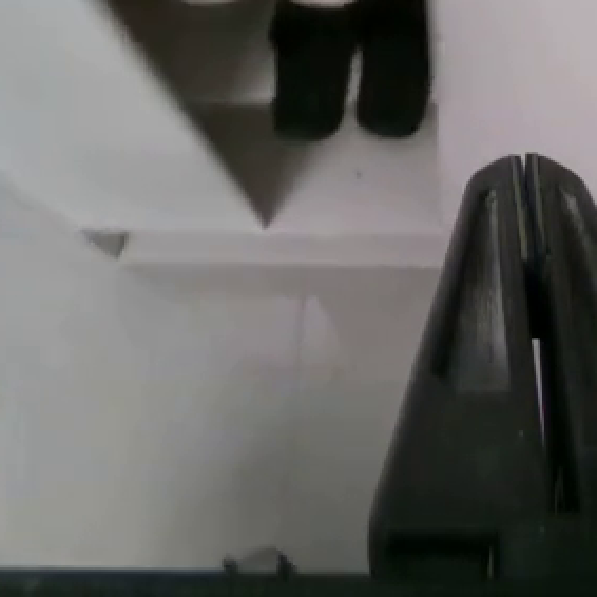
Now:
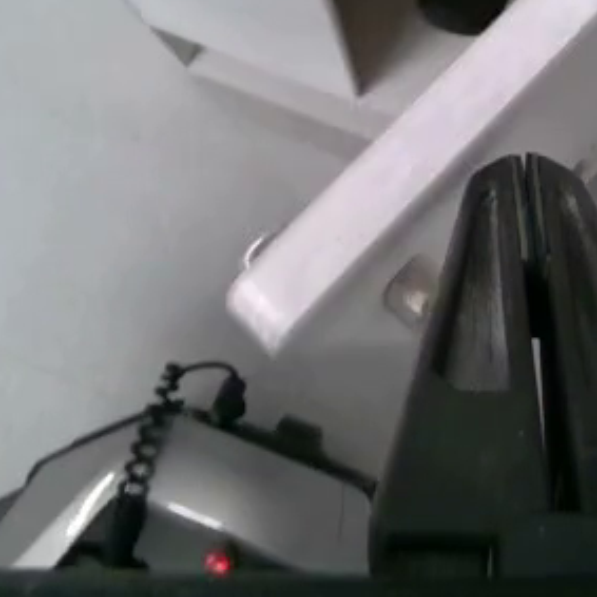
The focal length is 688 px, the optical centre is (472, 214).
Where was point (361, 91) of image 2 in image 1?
[268, 224]
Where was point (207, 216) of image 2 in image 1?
[172, 377]
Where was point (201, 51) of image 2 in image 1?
[127, 238]
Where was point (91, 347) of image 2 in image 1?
[101, 533]
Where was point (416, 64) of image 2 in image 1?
[304, 184]
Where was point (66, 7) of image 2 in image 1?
[0, 247]
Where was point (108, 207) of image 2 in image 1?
[82, 401]
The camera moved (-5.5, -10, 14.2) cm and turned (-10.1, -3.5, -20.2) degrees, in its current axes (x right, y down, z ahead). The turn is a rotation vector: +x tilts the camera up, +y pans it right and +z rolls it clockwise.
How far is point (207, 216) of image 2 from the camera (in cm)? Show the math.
Match in image 1: (172, 377)
Lens distortion: small
Without the rotation = (172, 377) rotated by (10.1, 3.5, 20.2) degrees = (208, 152)
Disparity in y = 152 − 216 = -64 px
Pixels from centre = 152 − 214 = -62 px
Depth = (focal length × move down − pixels from centre × move ahead) / disparity = (688 × (-10) − (-62) × 14.2) / (-64) = (-6880 − (-880.4)) / (-64) = -5999.6 / (-64) = 93.7 cm
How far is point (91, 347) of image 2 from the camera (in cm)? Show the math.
Match in image 1: (101, 533)
Lens distortion: small
Without the rotation = (101, 533) rotated by (10.1, 3.5, 20.2) degrees = (109, 264)
Disparity in y = 264 − 347 = -83 px
Pixels from centre = 264 − 214 = 50 px
Depth = (focal length × move down − pixels from centre × move ahead) / disparity = (688 × (-10) − 50 × 14.2) / (-83) = (-6880 − 710) / (-83) = -7590 / (-83) = 91.4 cm
